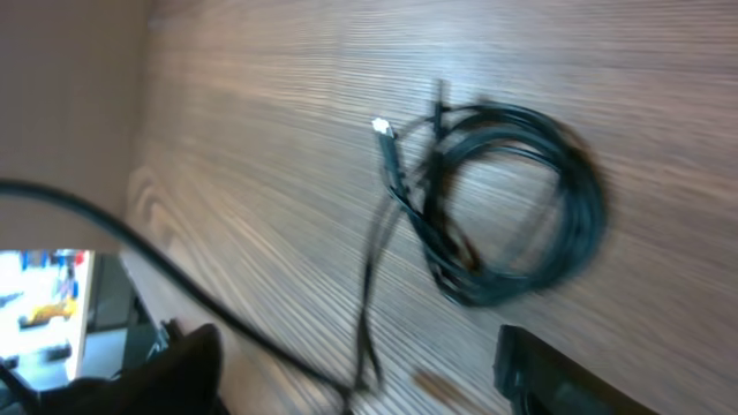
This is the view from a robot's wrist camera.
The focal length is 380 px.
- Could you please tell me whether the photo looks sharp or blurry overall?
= Somewhat blurry
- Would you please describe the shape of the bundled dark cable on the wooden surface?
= It is wound into a rounded loop.
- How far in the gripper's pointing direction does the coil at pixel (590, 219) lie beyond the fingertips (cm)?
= 8.4
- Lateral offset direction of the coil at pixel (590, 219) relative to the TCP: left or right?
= right
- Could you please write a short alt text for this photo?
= A dark cable lies on a wooden surface, with dark gripper fingers at the edge of the view.
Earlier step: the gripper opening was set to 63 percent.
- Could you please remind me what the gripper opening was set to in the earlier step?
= 63 percent
